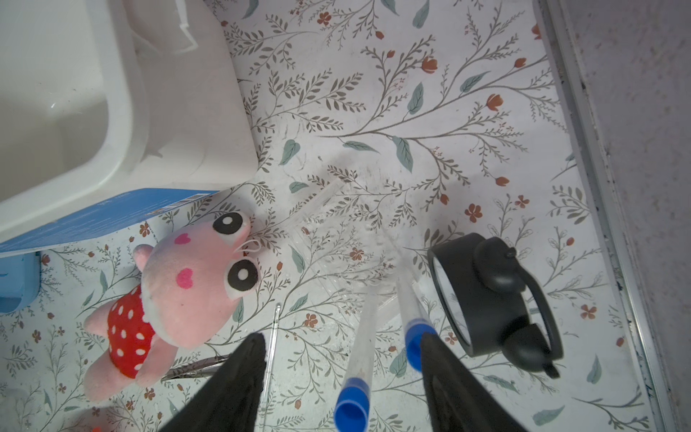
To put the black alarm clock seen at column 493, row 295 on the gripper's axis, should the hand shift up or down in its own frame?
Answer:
Down
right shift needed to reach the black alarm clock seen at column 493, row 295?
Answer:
Yes
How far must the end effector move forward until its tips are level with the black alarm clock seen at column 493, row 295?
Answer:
Around 6.1 centimeters
